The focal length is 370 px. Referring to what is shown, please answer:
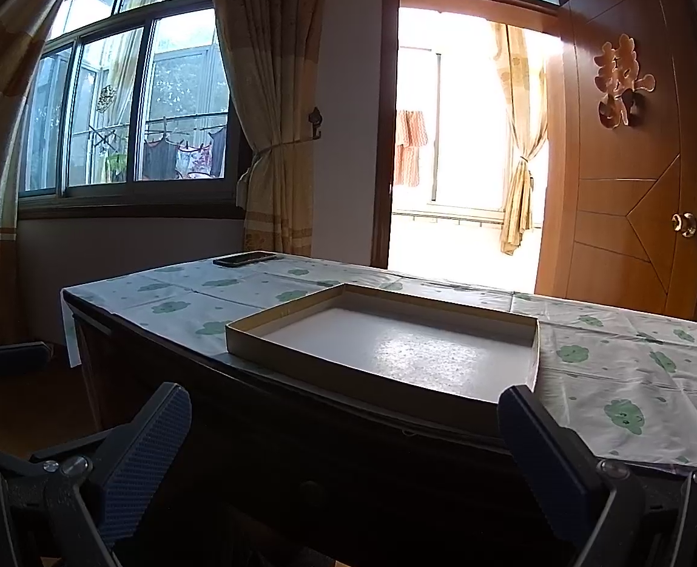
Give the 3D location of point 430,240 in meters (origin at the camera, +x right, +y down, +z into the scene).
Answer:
(0.648, -0.342, 2.900)

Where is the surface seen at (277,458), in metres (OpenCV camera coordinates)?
(-0.067, 0.166, 0.325)

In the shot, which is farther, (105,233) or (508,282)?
(508,282)

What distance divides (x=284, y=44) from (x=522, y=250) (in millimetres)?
2434

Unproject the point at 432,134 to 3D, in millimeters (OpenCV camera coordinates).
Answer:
(661, -1160, 2706)

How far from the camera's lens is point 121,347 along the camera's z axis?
441mm

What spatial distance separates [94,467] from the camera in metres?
0.06

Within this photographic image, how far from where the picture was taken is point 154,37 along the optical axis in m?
1.38

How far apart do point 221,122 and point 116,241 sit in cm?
71.4

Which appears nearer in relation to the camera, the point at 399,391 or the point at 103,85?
the point at 399,391

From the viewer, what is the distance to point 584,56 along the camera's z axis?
3.349ft

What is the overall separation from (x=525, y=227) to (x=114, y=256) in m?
2.83

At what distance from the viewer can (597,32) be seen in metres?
0.90

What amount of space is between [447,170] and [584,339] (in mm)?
2557

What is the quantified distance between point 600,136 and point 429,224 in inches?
73.91

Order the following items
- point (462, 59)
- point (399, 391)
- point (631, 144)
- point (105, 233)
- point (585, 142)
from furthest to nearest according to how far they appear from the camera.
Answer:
point (462, 59), point (105, 233), point (585, 142), point (631, 144), point (399, 391)

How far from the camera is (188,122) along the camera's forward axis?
1.49 meters

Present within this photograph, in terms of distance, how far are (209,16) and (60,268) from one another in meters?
1.45

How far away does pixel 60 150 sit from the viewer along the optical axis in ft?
4.85

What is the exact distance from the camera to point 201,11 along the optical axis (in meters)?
1.33

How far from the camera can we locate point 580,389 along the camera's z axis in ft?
1.05

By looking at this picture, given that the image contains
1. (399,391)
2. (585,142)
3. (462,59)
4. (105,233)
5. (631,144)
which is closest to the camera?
(399,391)
